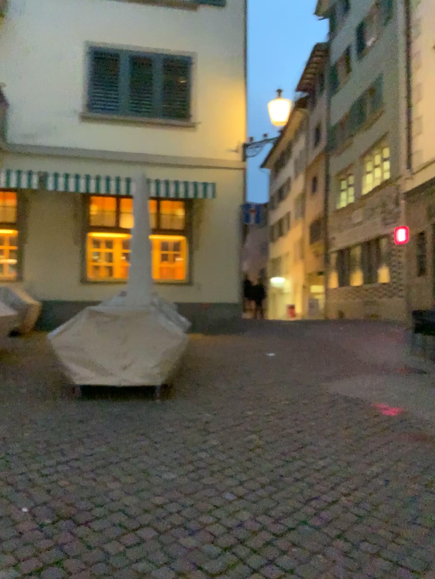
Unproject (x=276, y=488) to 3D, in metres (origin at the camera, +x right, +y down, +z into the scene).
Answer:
(0.38, 1.30, 3.08)

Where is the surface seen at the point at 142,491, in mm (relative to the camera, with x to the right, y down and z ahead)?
(-449, 1264, 2955)

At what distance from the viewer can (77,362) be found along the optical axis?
477 cm

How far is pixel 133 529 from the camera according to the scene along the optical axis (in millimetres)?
2529

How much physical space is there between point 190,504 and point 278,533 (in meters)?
0.55

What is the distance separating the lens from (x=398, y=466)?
11.7ft

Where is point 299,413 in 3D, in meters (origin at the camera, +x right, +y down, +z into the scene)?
(0.79, 1.26, 4.68)

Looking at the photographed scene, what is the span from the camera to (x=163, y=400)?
16.0 ft

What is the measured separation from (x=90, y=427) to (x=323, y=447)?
6.19ft

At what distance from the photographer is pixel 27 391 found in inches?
187

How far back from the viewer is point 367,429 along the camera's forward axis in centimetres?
438

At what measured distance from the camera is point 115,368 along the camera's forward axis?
4.83m

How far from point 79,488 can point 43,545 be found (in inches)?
22.7

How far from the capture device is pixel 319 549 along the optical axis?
7.99ft

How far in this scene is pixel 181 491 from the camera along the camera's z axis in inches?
117
